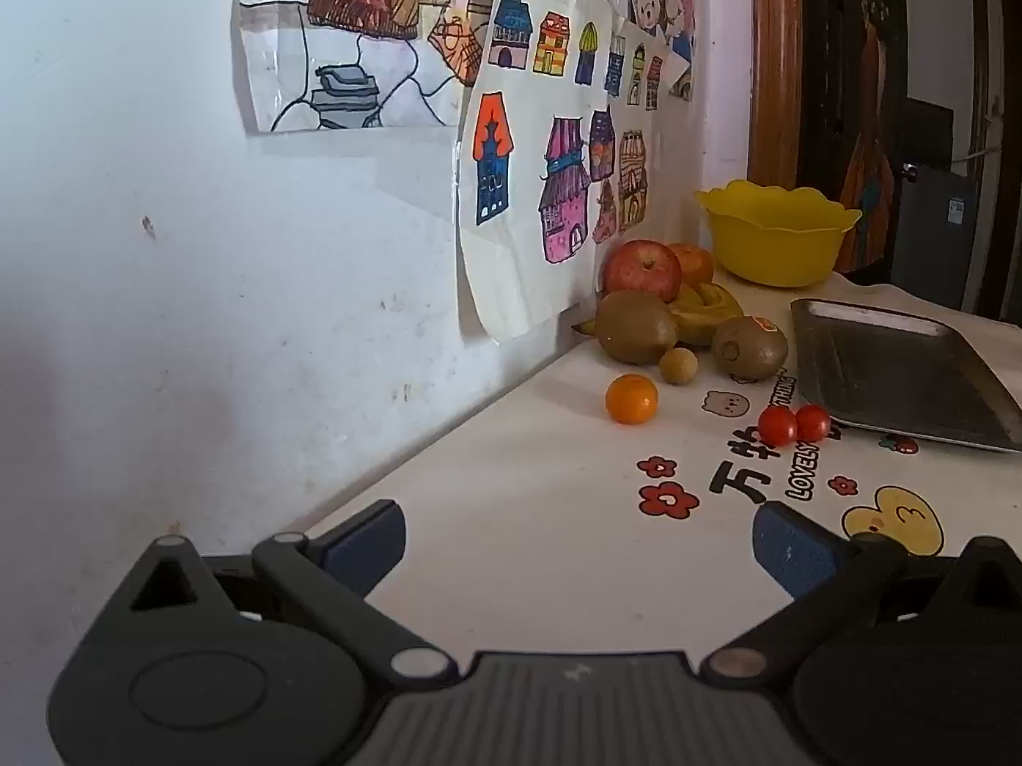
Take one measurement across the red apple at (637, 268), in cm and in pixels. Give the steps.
True size ~ 7.3 cm
Edges: (603, 264), (683, 274)
Size in pixels = sqrt((683 - 603)**2 + (274 - 264)**2) = 81 px
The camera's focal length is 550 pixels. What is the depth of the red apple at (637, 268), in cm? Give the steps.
Depth = focal length * true size / size in pixels = 550 * 7.3 / 81 = 49.6 cm
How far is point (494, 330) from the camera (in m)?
0.322
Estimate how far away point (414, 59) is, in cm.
22.9
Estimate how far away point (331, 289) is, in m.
0.225
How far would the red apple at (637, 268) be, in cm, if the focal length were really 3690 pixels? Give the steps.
Depth = focal length * true size / size in pixels = 3690 * 7.3 / 81 = 332.6 cm
